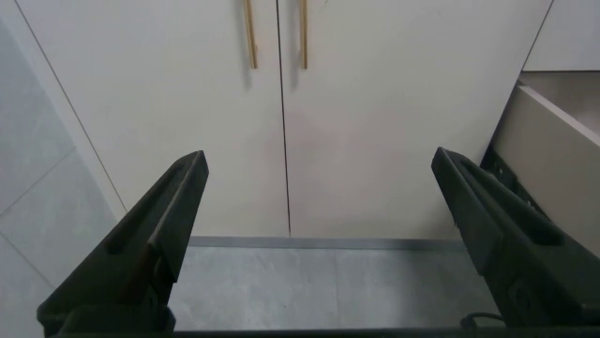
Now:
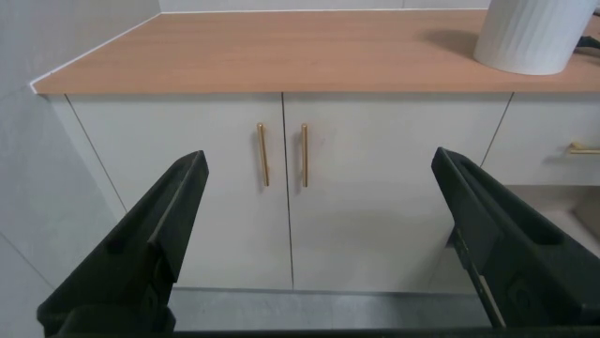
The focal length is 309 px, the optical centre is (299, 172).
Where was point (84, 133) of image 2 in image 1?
out of view
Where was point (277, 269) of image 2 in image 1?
[271, 208]
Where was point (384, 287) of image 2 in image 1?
[397, 234]
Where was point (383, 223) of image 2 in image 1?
[401, 135]
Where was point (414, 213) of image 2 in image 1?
[441, 118]
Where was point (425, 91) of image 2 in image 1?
out of view
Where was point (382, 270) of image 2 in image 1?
[398, 208]
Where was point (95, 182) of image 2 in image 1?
[36, 71]
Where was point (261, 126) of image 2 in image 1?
out of view
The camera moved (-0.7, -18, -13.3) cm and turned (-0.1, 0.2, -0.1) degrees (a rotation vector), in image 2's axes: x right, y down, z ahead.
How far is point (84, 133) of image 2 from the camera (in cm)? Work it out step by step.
In image 1: out of view, so can't triangulate
Estimated depth: about 53.6 cm
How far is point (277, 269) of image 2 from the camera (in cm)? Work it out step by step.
In image 1: (271, 208)
Lens distortion: small
Without the rotation = (271, 208) rotated by (0.1, -0.2, 0.1) degrees = (270, 207)
Disparity in y = 207 - 269 = -62 px
Pixels from centre = 207 - 172 = 35 px
Depth = (focal length * move down - pixels from centre * move ahead) / disparity = (309 * (-18) - 35 * (-13.3)) / (-62) = (-5562 - (-465.5)) / (-62) = -5096.5 / (-62) = 82.2 cm
